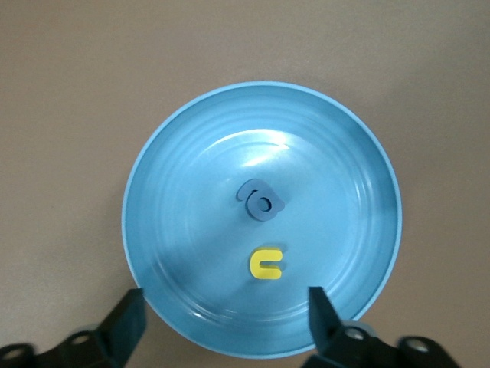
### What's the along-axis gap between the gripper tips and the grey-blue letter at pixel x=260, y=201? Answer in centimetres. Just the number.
6.4

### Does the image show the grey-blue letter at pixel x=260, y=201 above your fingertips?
Yep.

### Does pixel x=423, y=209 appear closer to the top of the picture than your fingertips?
Yep.

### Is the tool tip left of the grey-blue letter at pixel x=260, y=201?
Yep.

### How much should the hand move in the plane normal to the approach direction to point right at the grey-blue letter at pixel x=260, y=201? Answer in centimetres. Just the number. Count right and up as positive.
(2.2, 4.1)

